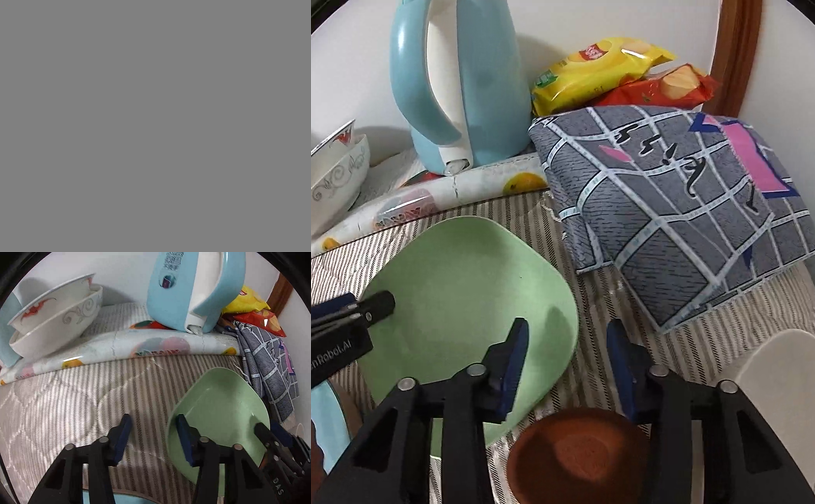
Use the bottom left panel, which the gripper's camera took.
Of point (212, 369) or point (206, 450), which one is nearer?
point (206, 450)

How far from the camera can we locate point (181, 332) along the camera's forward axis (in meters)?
0.162

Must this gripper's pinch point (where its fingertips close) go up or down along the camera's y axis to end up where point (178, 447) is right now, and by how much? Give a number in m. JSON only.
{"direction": "down", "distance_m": 0.026}

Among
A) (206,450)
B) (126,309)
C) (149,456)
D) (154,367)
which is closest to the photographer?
(206,450)

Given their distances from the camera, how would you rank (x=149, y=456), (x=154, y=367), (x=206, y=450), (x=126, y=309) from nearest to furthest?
(x=206, y=450) → (x=149, y=456) → (x=154, y=367) → (x=126, y=309)

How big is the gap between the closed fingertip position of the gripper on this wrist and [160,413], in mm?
10

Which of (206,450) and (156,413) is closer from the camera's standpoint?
(206,450)

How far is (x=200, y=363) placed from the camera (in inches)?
6.81

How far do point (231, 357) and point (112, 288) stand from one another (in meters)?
0.308

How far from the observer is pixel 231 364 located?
0.182 metres

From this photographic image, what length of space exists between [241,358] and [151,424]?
216mm

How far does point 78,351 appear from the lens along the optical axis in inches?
5.28

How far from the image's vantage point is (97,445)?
6.8 cm

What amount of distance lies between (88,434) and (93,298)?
17.7cm

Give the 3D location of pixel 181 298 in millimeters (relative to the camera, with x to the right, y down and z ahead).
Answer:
(39, -125, 133)

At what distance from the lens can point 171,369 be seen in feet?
0.530

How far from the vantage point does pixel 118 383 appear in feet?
0.476

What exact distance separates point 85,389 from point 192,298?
0.188 meters

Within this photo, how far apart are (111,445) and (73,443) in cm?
7.9

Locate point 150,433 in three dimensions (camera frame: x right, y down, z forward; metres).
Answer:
(-0.003, 0.052, 0.124)

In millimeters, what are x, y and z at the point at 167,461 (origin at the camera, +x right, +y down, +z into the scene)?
(15, 82, 112)

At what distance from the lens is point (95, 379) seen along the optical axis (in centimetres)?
14.4

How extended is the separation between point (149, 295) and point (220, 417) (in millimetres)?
228

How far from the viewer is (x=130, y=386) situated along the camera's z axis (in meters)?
0.145

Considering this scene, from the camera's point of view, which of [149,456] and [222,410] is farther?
[222,410]

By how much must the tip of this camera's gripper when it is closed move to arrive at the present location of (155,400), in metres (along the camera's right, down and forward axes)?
(0.002, -0.018, 0.010)

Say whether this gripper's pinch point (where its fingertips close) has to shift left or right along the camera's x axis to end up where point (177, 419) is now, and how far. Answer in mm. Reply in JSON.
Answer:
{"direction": "right", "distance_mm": 23}
